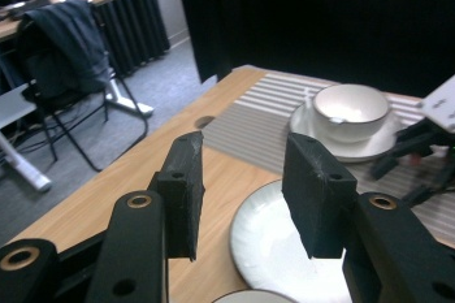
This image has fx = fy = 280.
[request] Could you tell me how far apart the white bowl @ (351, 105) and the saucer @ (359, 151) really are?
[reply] 8.6 cm.
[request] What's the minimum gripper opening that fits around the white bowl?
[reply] 11.0 cm.
